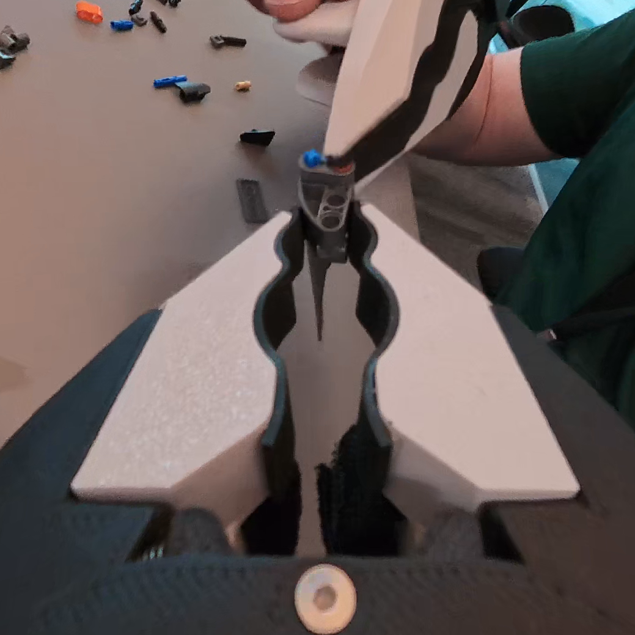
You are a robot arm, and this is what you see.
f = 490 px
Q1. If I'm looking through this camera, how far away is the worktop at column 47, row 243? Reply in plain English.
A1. That's 23.9 centimetres.

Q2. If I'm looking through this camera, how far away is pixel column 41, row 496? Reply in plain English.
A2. That's 6.7 centimetres.

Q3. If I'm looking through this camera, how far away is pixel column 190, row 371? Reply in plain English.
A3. That's 8.2 centimetres.

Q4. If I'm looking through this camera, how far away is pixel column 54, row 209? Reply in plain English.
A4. That's 24.6 centimetres.

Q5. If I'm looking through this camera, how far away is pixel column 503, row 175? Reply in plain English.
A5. That's 213.4 centimetres.

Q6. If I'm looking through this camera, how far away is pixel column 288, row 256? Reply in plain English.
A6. That's 11.3 centimetres.

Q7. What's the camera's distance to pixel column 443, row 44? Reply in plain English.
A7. Pixel column 443, row 44 sits about 16.3 centimetres away.

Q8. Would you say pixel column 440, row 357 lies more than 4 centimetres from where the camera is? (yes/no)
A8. yes

